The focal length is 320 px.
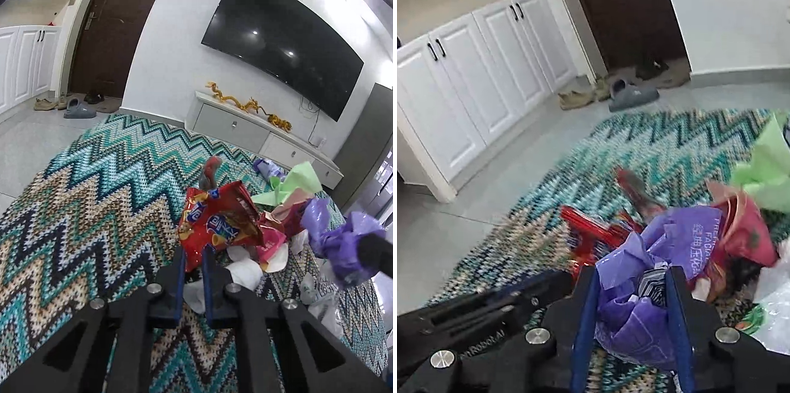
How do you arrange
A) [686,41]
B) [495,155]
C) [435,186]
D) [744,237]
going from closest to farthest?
[744,237] < [686,41] < [435,186] < [495,155]

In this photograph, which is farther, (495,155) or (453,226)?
(495,155)

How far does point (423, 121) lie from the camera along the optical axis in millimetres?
1602

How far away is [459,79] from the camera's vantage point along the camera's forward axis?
1.740m

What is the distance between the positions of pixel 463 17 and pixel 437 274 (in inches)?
60.32

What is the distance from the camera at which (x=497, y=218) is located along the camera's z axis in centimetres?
141.4

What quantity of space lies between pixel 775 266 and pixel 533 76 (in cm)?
230.5

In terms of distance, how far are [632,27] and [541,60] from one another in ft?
2.462

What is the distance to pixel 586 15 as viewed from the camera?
2.317m

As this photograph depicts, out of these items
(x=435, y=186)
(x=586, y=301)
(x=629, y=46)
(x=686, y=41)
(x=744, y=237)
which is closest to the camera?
(x=586, y=301)

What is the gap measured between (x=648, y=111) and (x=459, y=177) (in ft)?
3.886

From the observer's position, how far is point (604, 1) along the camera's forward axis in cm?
217.2

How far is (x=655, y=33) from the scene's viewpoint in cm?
214.5

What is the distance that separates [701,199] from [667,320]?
0.189 metres

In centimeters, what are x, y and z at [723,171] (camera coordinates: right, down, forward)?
(12.6, -2.4, 29.0)

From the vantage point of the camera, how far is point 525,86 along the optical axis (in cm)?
215.9

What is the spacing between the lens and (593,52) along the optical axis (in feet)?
8.008

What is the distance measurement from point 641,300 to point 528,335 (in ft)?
0.156

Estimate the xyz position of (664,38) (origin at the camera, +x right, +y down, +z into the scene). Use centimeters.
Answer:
(50.7, -118.7, 213.0)

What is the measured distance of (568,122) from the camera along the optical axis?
1.978 m

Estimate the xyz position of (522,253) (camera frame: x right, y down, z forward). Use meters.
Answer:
(-0.075, 0.059, 0.322)

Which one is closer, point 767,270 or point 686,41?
point 767,270

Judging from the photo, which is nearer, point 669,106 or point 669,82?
point 669,106
